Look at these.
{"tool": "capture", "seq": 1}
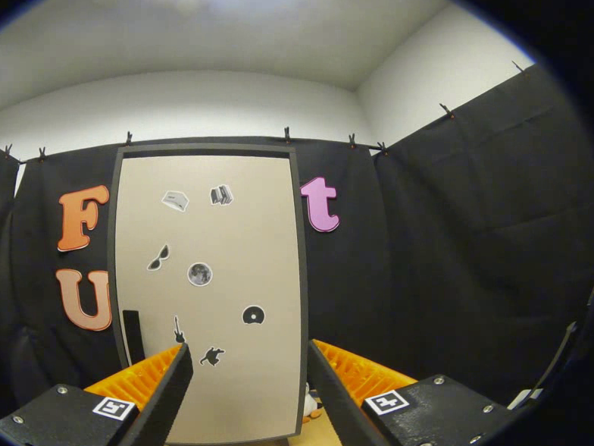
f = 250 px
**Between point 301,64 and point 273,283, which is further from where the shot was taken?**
point 301,64

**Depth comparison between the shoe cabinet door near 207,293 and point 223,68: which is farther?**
Point 223,68 is deeper.

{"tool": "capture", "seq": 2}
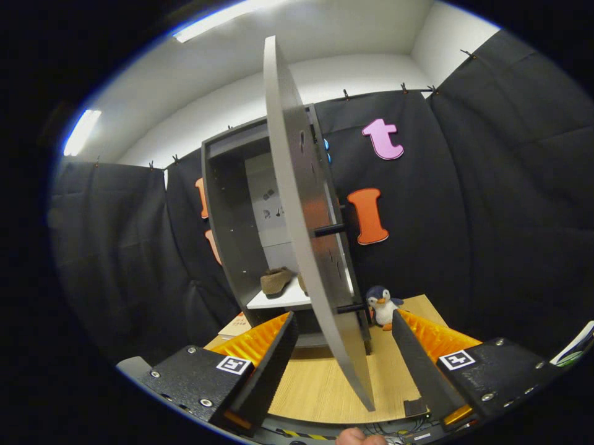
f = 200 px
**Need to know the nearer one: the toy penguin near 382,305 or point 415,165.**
The toy penguin near 382,305.

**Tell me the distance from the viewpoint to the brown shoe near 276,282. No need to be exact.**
Roughly 61 centimetres from the viewpoint.

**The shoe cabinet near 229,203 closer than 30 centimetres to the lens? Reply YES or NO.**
NO

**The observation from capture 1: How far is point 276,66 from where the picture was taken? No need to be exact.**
I'd estimate 157 centimetres.

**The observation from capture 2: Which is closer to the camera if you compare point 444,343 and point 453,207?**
Going with point 444,343.

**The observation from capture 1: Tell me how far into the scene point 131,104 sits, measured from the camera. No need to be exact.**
Its depth is about 114 centimetres.

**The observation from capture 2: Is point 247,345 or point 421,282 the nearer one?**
That would be point 247,345.

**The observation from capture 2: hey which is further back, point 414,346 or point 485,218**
point 485,218

